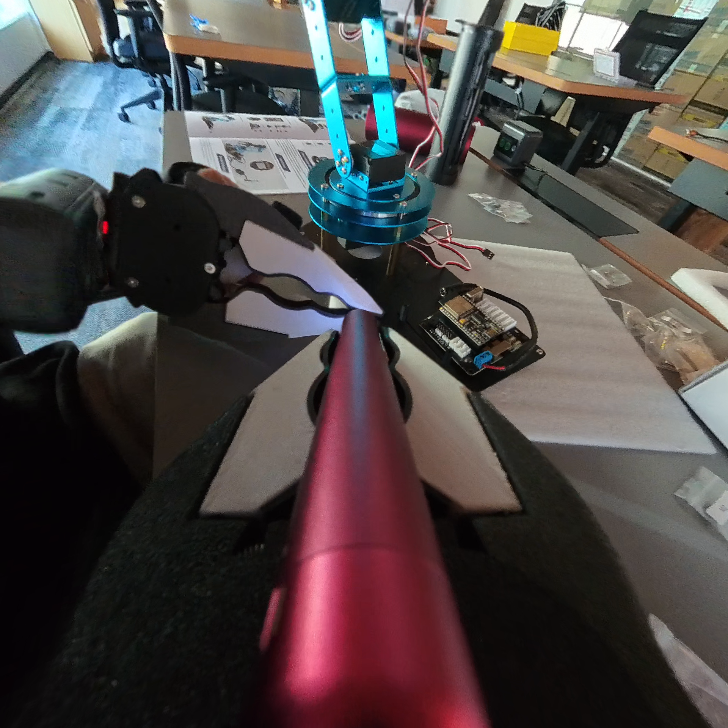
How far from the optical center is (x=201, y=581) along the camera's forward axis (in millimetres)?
49

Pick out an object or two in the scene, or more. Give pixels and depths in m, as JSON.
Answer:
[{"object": "red screwdriver", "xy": [354, 453], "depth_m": 0.051}, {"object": "black base plate", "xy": [476, 378], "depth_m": 0.242}, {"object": "circuit board", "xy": [473, 319], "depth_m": 0.249}, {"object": "desk", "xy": [630, 512], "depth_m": 0.204}, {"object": "white foam sheet", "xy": [590, 354], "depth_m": 0.292}]

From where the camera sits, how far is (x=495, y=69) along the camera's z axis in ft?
5.31

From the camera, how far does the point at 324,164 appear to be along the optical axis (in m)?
0.30

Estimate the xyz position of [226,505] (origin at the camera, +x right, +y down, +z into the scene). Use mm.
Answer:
(-29, 30, 64)

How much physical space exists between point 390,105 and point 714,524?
40.1 cm

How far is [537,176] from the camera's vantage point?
599 millimetres

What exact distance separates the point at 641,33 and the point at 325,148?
251.9 cm

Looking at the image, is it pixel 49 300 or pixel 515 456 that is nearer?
pixel 515 456

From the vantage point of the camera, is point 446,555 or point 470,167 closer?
point 446,555

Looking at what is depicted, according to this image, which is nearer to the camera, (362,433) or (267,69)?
(362,433)

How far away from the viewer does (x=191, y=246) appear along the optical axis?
6.74 inches

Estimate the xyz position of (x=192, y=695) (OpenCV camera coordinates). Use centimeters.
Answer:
(-2.1, 4.2, 3.8)

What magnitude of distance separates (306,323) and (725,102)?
4654 millimetres

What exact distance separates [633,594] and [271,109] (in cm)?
181.0

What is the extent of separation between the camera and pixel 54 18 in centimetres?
287.0

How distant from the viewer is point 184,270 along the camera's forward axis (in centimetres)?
17.6

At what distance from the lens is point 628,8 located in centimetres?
315.1
